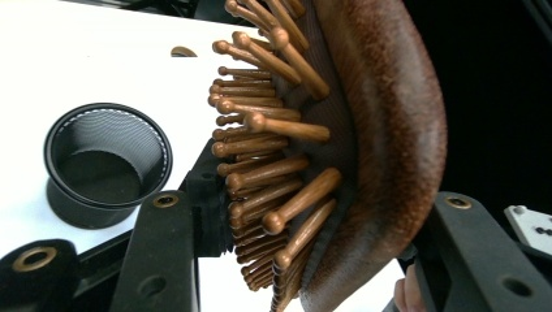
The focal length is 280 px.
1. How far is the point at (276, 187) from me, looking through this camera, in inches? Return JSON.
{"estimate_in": 3.2}
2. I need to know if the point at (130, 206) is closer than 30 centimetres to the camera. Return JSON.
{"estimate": true}
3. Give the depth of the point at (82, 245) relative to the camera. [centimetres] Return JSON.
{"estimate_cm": 26.3}
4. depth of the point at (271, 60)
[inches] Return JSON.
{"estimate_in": 3.0}
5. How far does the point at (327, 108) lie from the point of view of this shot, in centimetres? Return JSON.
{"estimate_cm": 7.0}
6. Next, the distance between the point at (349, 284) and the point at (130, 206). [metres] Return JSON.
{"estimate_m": 0.189}
